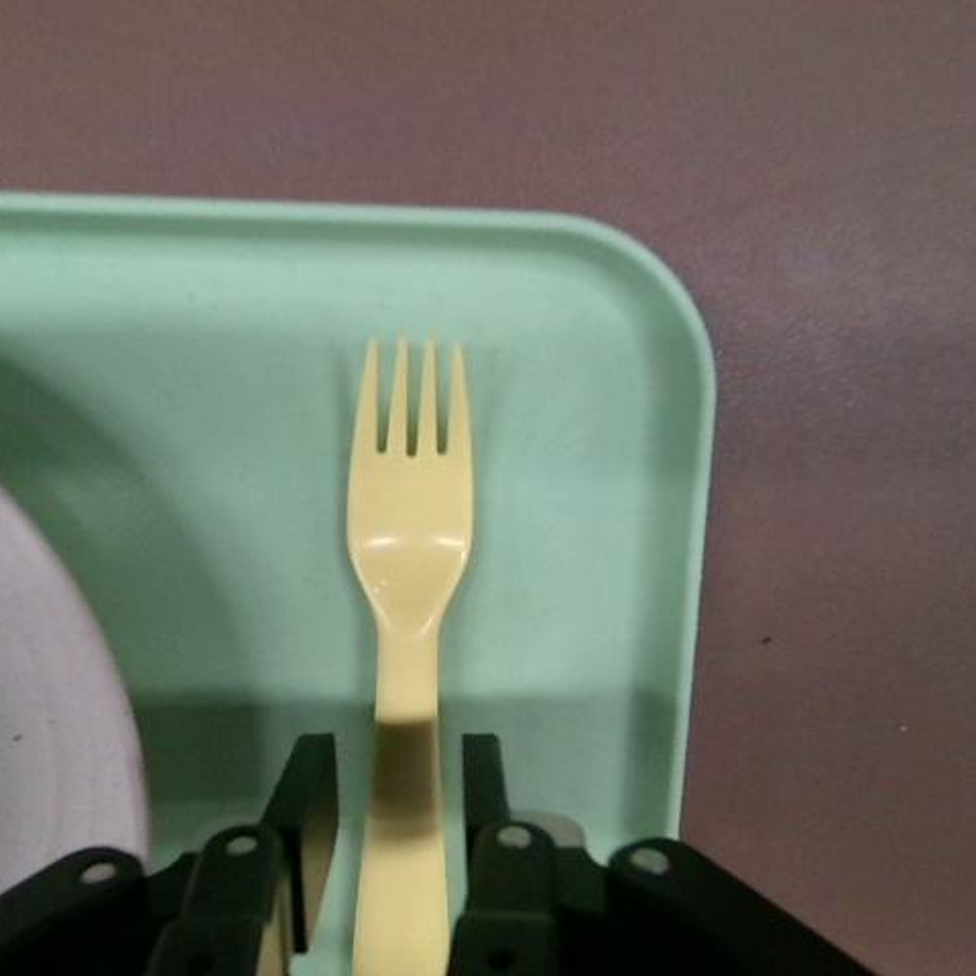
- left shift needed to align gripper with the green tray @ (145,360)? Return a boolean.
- True
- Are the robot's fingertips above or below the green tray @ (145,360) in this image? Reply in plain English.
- In the image, the robot's fingertips are below the green tray @ (145,360).
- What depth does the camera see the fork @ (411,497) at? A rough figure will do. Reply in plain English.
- Roughly 6 inches from the viewpoint.
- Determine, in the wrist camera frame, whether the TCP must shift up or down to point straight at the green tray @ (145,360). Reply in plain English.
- Up.
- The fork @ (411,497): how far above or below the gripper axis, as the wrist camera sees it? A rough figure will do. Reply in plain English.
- Nudge it 2 inches up.
